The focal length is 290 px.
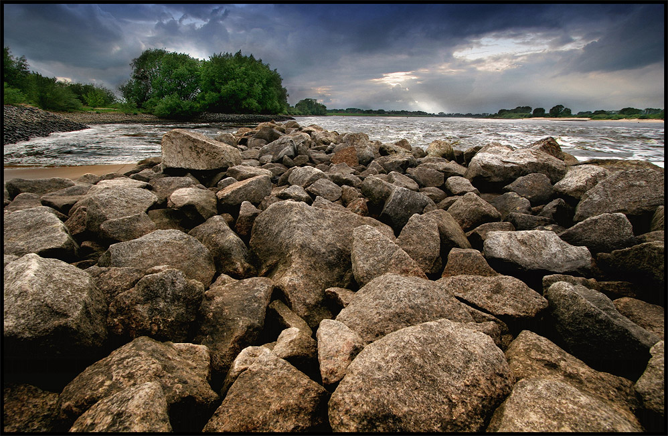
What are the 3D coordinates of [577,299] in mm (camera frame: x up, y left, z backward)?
(-506, -1506, -1809)

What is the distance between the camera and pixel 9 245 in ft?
8.09

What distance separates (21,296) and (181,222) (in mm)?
2134

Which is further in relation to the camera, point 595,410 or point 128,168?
point 128,168

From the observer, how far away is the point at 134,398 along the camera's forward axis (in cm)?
118

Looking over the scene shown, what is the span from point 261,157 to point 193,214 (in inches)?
177

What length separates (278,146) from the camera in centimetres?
805

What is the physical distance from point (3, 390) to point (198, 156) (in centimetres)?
412

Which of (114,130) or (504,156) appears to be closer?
(504,156)

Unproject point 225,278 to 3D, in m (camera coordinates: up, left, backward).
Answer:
(-0.51, 0.91, -2.46)

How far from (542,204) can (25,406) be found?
228 inches

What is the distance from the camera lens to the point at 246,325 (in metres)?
1.96

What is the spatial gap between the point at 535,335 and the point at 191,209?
11.4 feet

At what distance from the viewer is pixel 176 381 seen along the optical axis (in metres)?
1.43

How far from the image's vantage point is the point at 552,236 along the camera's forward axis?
2.78 meters

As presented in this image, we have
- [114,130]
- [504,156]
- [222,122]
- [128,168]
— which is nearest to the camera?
[504,156]

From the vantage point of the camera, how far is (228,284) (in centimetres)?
227

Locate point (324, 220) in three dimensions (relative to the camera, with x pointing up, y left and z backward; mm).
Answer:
(-24, 99, -2986)

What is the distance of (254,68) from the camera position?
54.8 metres

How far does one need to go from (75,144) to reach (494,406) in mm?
19032

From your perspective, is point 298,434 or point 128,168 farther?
point 128,168

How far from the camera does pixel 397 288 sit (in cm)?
194

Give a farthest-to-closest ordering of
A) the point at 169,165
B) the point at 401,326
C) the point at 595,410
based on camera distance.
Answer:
the point at 169,165, the point at 401,326, the point at 595,410
